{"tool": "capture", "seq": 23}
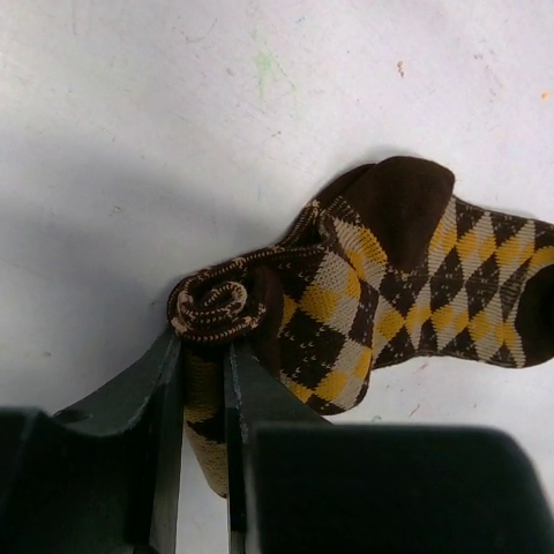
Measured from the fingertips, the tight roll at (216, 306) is 15 mm away.
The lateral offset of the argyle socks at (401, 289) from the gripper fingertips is 78 mm to the right.
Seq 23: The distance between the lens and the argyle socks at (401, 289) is 187 mm.
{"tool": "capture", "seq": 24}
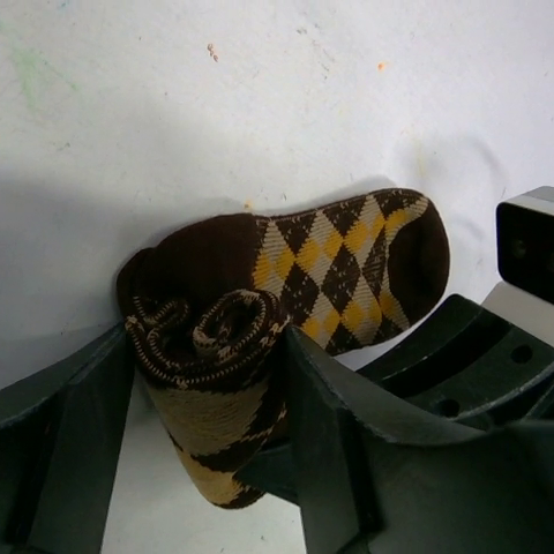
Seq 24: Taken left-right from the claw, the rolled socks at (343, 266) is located 60 mm to the right.
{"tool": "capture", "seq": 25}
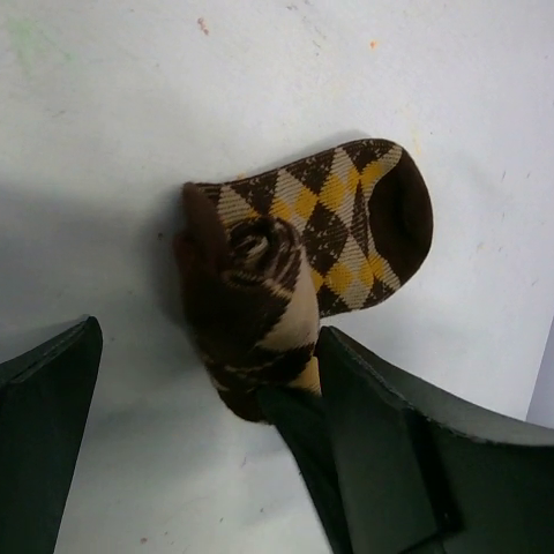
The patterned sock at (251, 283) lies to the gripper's right.
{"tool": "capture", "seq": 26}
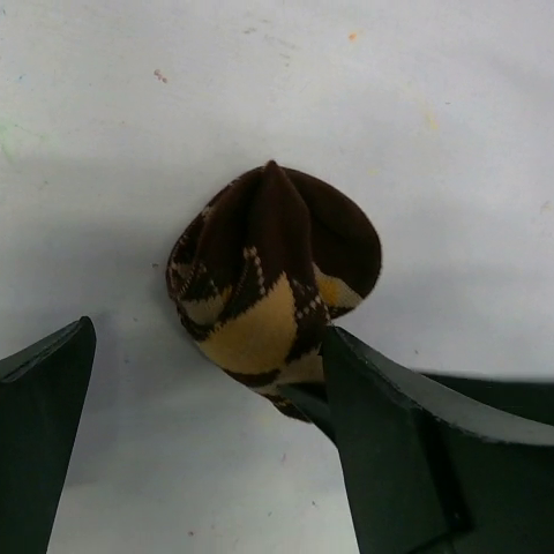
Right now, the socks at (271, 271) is 30 mm from the gripper tips.
